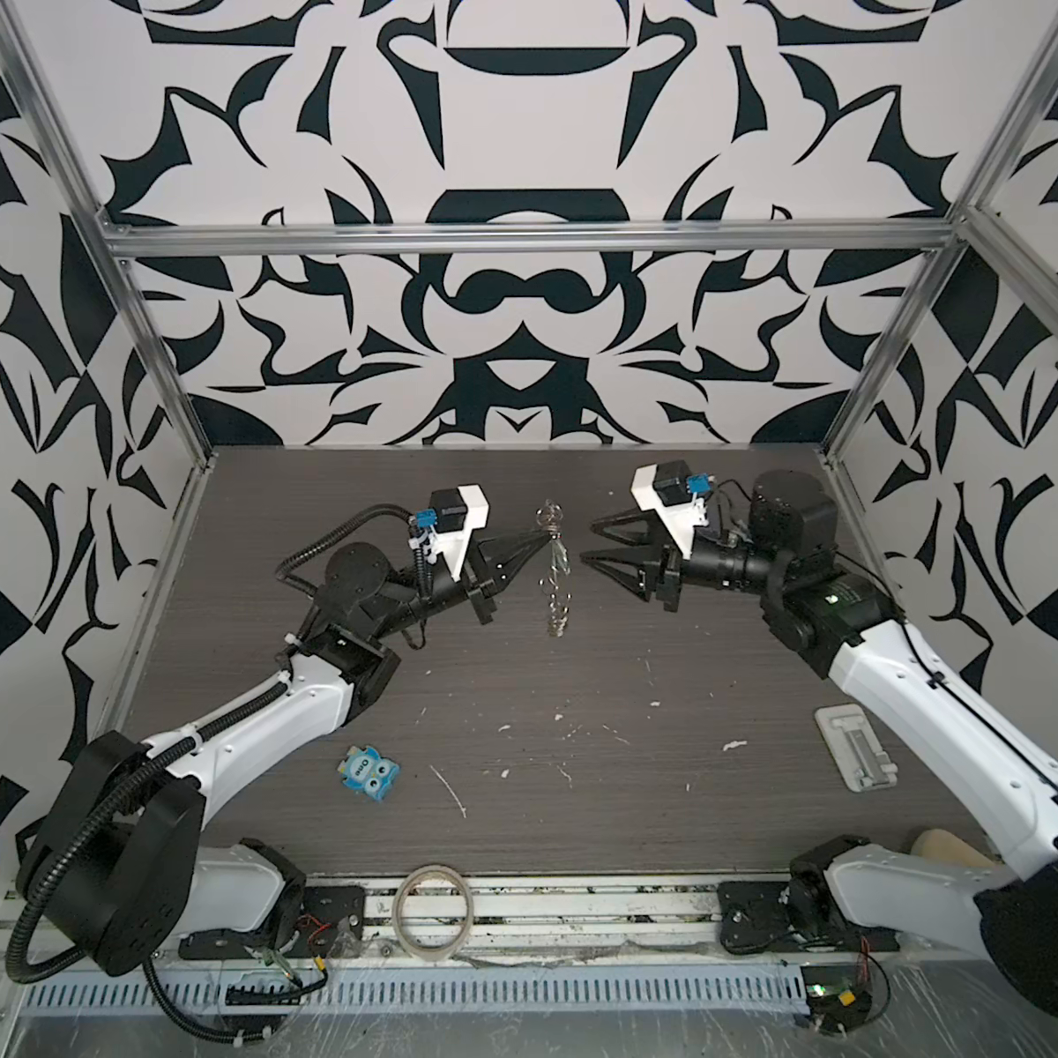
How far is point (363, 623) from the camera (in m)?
0.60
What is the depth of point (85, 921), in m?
0.41
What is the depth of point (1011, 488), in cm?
86.1
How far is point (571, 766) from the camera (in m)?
0.88
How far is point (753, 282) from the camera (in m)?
1.03
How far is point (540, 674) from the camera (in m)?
0.95
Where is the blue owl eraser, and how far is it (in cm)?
(366, 770), 85.0 cm
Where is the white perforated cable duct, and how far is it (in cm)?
(500, 987), 72.0 cm
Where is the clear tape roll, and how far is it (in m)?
(407, 942), 0.730 m
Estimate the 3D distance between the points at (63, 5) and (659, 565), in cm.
89.6
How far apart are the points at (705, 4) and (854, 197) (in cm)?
34.0
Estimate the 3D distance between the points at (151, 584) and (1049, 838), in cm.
114.5
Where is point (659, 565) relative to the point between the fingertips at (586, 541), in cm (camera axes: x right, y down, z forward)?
5.7, 1.9, -7.3
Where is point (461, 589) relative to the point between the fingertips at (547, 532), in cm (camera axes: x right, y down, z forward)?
-8.6, 5.4, -3.1
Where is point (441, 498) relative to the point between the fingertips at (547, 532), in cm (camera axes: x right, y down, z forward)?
-10.2, -3.3, -8.4
